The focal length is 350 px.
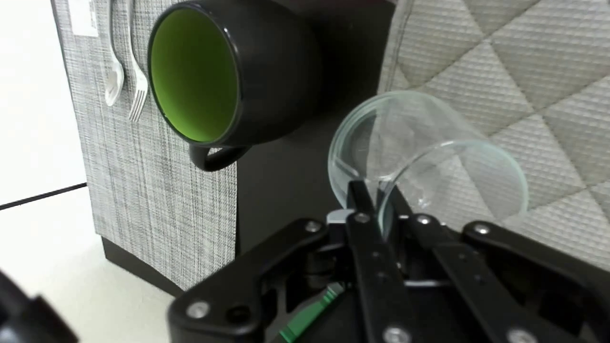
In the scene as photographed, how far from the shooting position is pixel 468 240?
0.123 m

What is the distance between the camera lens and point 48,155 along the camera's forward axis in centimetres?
87.4

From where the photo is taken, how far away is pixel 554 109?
0.669 feet

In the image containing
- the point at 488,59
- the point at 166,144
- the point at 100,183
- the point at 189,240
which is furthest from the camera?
the point at 100,183

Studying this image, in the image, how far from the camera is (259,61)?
8.12 inches

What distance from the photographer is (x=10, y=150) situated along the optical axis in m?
0.803

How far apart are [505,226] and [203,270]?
0.362m

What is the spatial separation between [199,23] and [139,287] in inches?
19.40

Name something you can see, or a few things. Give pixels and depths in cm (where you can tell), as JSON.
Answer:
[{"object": "mug", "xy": [257, 75], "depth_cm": 20.4}, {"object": "glass", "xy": [422, 156]}]

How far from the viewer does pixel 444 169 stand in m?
0.244

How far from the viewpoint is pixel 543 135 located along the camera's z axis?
21.0cm

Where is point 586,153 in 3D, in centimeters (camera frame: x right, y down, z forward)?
(16.0, -1.1, 20.1)

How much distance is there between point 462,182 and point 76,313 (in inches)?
23.19

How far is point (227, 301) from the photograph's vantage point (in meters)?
0.089

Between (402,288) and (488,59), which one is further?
(488,59)

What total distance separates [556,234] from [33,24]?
96.2cm

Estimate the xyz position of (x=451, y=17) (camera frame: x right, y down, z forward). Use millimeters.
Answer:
(90, -98, 220)

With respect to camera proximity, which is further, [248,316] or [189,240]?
[189,240]
